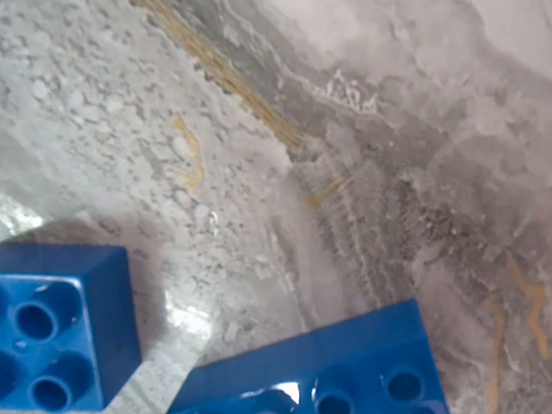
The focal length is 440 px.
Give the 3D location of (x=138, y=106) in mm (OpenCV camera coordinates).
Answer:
(-29, -20, 111)

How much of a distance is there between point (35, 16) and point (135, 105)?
25mm

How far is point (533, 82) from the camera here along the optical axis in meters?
0.095

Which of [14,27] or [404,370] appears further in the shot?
[14,27]

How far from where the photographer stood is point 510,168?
99mm

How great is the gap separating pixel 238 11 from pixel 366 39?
0.091 ft

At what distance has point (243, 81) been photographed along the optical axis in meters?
0.105

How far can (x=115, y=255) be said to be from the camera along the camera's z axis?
0.114m

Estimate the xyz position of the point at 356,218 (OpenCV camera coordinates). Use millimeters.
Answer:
(20, 3, 107)

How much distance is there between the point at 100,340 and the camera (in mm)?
106

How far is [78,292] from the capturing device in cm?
10.1

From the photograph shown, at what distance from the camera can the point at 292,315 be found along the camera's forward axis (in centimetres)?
11.6

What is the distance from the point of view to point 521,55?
9.4cm

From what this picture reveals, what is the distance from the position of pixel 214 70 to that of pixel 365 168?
39 mm

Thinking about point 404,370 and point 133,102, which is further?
point 133,102

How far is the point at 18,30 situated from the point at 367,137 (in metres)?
0.078

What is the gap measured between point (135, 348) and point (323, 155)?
0.223 ft

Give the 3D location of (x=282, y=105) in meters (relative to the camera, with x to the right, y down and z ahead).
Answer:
(0.003, -0.021, 0.105)

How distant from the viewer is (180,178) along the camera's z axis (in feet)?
0.369

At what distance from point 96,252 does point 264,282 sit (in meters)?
0.040

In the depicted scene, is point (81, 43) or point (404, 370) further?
point (81, 43)
